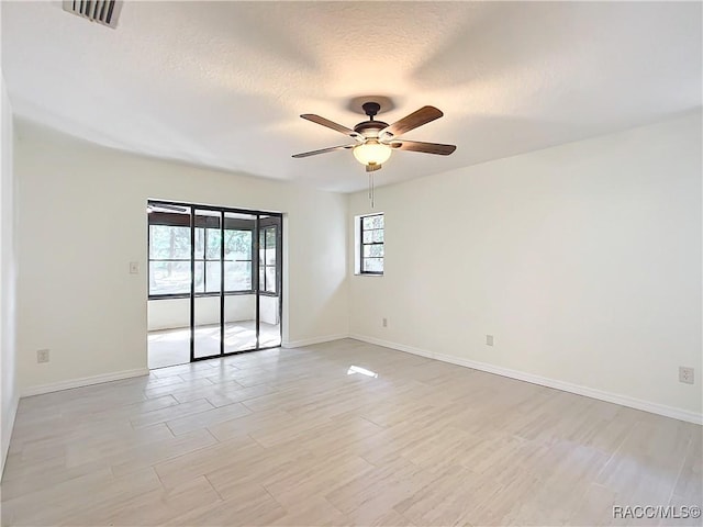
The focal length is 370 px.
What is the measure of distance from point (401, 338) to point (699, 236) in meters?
3.45

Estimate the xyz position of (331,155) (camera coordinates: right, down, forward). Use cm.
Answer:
(-22, -116, 397)

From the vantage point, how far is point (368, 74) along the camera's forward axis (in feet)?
7.46

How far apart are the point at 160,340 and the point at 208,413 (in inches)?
121

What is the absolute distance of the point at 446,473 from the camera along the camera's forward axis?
227 centimetres

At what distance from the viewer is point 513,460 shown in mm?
2414

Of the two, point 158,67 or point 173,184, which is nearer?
point 158,67

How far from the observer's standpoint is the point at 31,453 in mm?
2484

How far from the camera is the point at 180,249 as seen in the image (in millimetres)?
4832

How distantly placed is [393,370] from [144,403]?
2597mm

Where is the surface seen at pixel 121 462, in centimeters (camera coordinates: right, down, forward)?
(-148, 129, 239)

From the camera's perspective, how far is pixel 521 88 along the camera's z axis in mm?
2494

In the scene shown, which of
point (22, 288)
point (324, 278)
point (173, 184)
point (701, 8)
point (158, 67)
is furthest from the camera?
point (324, 278)

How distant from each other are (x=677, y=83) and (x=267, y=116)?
2.86 meters

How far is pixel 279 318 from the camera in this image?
5688 millimetres

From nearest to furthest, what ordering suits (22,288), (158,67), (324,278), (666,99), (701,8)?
(701,8)
(158,67)
(666,99)
(22,288)
(324,278)

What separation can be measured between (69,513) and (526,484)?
2.48 m

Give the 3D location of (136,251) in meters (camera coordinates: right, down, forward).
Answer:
(-2.44, -0.13, 4.22)

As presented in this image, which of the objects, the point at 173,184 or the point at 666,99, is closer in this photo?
the point at 666,99

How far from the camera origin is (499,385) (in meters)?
3.87

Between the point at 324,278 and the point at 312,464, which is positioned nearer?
the point at 312,464

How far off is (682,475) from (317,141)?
3.62 meters

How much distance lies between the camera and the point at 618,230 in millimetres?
3369
